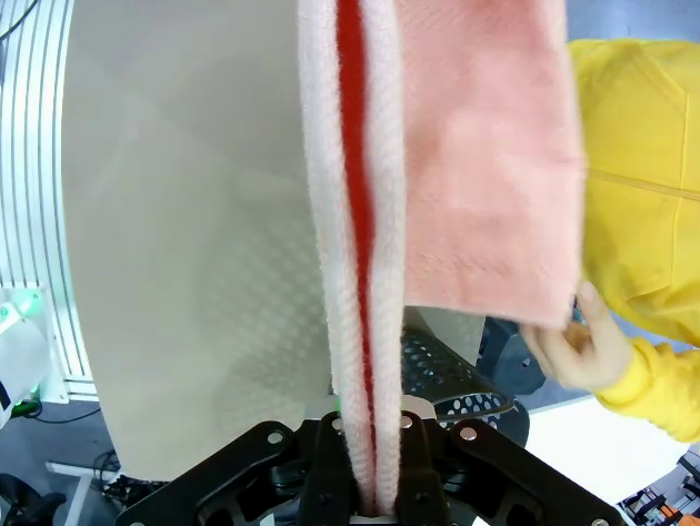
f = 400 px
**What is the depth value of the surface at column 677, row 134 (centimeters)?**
Approx. 29.8 centimeters.

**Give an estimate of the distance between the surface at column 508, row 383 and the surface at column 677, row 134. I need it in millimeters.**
Approx. 1153 millimeters.

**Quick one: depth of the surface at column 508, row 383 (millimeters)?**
Approx. 1288 millimeters.

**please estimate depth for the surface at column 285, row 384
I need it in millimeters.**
Approx. 556 millimeters.

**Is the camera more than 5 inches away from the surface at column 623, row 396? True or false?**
True.

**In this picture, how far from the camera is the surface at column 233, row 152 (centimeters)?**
Approx. 44.9 centimeters.

